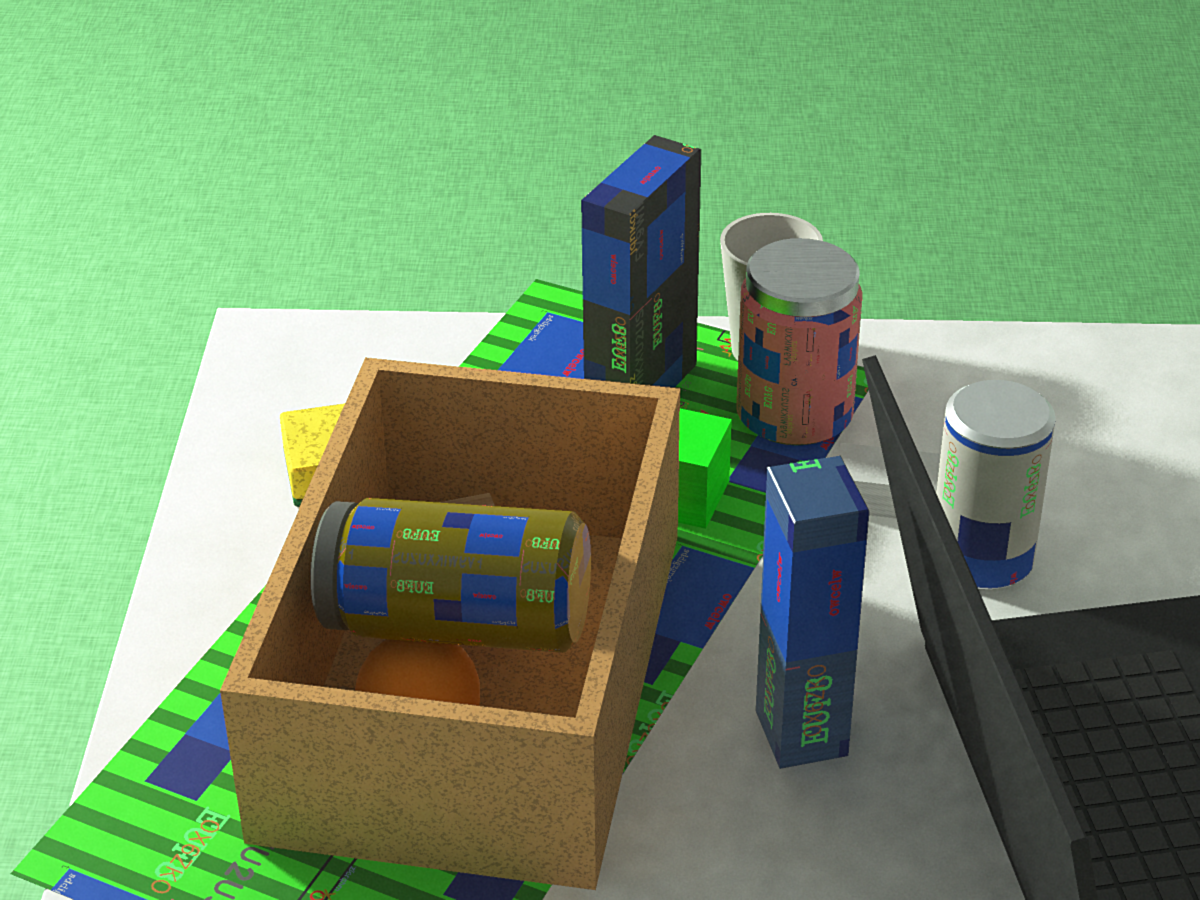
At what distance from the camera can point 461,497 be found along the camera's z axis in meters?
1.469

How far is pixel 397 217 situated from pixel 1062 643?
1.719m

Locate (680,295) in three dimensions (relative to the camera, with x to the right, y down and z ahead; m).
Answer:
(0.055, -0.106, 1.552)

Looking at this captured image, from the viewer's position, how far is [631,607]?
1.269 m

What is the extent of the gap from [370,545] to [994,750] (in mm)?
353

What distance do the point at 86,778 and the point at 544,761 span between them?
0.297m

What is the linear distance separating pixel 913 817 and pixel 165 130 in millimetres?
2104

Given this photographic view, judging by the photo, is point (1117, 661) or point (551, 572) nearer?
point (551, 572)

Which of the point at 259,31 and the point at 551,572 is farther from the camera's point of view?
the point at 259,31

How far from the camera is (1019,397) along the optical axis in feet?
4.542

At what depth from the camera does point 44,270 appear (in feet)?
9.388

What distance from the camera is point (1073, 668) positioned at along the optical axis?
53.37 inches

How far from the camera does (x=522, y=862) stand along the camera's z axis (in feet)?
4.062

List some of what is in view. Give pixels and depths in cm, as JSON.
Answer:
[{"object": "jar", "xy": [452, 573], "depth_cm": 123.3}]

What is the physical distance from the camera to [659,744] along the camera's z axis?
1.328 m

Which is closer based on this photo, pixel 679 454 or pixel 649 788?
pixel 649 788

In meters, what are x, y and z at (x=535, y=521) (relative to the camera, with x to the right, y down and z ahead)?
(-0.035, 0.039, 1.243)

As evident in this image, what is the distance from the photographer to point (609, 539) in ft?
4.808
